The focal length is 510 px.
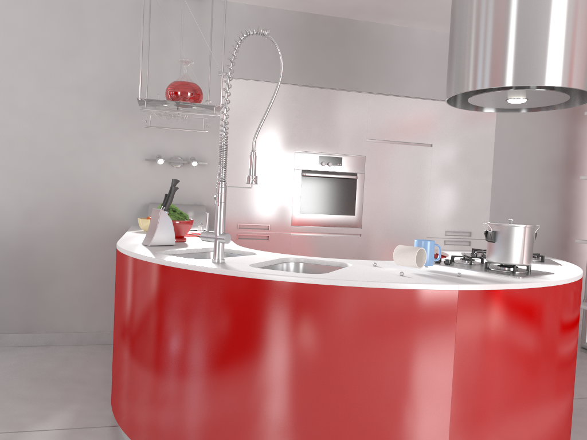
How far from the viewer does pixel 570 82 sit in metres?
2.08

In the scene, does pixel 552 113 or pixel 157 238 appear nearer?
pixel 157 238

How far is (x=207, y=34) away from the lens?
12.5ft

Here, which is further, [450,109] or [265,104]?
[450,109]

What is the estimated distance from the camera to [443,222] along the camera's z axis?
4.38 meters

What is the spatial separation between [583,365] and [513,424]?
7.95 feet

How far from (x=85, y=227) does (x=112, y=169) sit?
0.46m

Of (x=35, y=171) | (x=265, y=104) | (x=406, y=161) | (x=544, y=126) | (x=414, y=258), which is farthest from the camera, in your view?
(x=544, y=126)

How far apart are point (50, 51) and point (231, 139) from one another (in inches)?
54.7

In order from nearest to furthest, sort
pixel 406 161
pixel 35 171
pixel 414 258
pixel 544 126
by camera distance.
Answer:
pixel 414 258
pixel 35 171
pixel 406 161
pixel 544 126

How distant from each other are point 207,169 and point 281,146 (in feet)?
1.99

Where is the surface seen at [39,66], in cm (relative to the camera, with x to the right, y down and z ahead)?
(-177, -107, 354)

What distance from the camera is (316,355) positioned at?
1710 millimetres

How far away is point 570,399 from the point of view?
2.17 m

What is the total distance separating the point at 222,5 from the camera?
12.5 feet

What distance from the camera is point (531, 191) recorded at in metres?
4.58

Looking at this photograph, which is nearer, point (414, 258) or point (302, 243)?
point (414, 258)

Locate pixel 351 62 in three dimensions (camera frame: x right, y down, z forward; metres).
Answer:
(0.47, -1.27, 4.10)

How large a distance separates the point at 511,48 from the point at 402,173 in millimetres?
2181

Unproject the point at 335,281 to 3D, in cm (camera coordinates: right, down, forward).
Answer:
(14, 20, 169)

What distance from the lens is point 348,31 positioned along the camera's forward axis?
4.08m

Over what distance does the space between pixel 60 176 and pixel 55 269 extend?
0.67 metres

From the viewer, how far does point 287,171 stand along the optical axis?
4.02 meters
